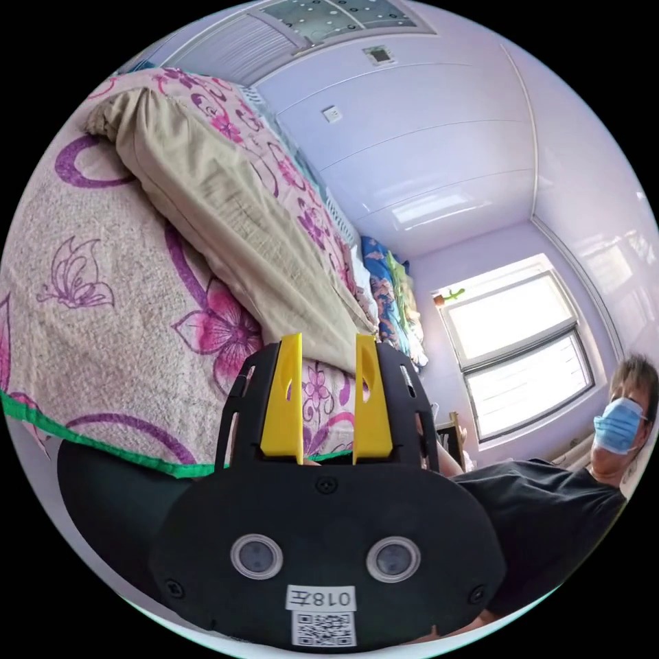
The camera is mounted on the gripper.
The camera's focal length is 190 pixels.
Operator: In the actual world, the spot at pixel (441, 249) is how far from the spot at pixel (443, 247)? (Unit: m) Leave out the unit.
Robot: 0.05
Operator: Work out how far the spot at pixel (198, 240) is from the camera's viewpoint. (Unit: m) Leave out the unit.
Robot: 0.19
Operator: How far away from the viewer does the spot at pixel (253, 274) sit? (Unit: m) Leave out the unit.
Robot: 0.25
